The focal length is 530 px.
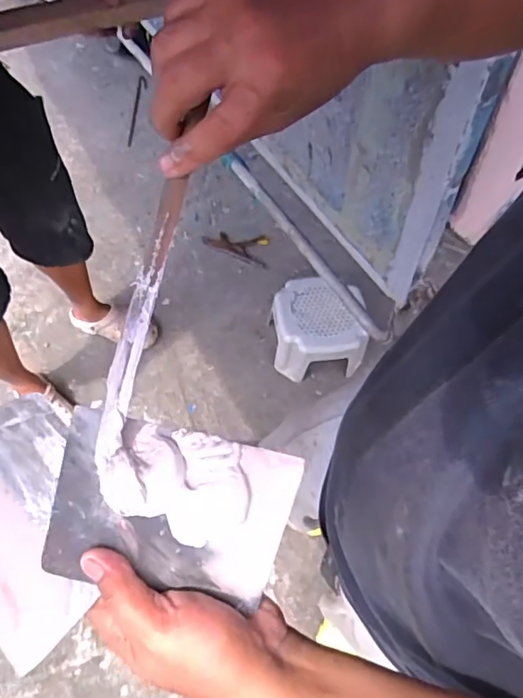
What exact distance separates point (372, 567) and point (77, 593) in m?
0.231

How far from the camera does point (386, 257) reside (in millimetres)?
955

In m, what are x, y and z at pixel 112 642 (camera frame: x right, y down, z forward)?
(-0.082, 0.162, 0.291)

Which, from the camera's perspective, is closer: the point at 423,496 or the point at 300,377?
the point at 423,496

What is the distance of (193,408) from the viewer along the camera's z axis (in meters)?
1.583

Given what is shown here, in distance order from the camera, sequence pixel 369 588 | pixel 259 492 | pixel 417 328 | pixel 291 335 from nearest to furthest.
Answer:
pixel 259 492 → pixel 417 328 → pixel 369 588 → pixel 291 335

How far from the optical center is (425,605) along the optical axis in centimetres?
35.8

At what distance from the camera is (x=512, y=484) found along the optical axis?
27.3 cm

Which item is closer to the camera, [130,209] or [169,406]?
[169,406]

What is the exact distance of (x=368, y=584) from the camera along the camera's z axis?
0.446 metres

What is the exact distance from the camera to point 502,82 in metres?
0.641

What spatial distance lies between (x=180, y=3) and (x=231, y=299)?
4.982 feet

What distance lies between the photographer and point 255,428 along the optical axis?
1553 millimetres

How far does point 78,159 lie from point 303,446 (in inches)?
73.54

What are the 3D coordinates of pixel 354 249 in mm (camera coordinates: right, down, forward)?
(185, -197, 1052)

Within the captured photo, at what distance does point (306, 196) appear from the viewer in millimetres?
1110

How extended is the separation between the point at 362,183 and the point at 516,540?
78.2cm

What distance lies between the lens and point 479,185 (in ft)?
2.599

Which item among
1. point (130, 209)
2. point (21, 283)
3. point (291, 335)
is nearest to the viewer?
point (291, 335)

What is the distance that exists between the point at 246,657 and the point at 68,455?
0.151 meters

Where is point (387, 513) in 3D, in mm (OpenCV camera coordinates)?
(91, 119, 381)

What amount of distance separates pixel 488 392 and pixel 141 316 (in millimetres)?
197

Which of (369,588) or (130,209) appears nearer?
(369,588)
